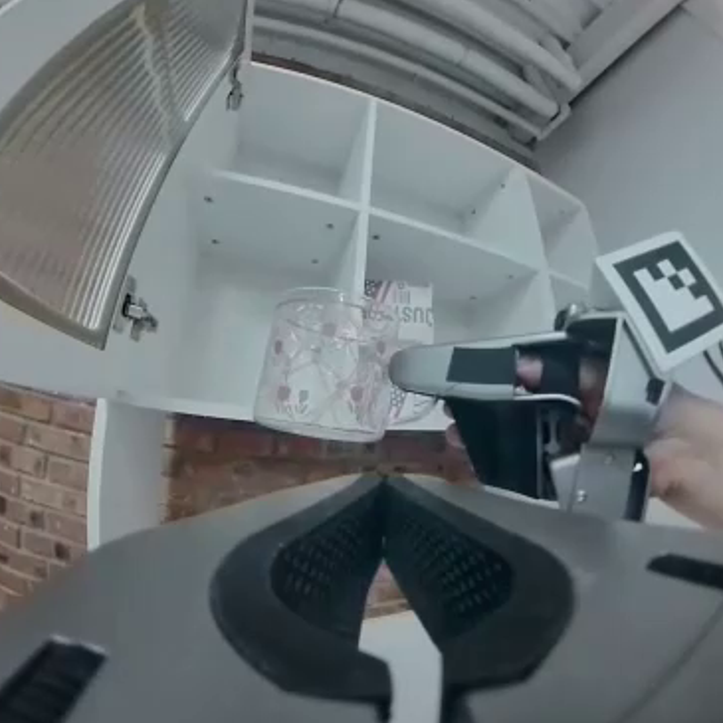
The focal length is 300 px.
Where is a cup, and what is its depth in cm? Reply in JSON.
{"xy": [327, 363], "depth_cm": 16.8}
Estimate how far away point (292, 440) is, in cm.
60.2
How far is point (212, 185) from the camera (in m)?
0.389
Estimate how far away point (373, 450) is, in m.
0.665
